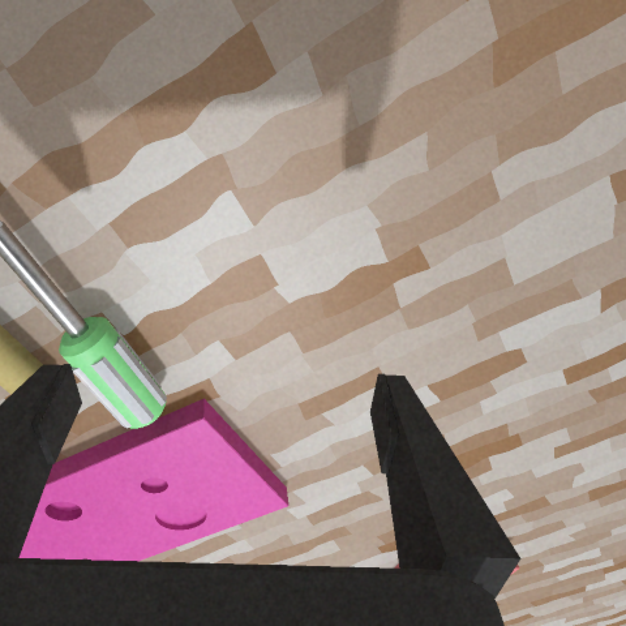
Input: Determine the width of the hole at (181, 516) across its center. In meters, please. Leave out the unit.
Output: 0.031
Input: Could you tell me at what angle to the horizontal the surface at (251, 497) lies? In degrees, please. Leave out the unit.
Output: 0
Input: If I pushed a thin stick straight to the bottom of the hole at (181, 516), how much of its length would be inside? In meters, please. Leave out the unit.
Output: 0.003
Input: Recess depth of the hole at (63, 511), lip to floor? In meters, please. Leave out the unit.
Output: 0.007
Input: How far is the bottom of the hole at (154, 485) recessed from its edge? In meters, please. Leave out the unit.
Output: 0.004
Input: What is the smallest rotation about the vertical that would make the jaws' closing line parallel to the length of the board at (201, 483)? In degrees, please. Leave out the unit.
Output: 28
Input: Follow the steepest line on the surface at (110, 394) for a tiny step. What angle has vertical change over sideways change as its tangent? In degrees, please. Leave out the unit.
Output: 8
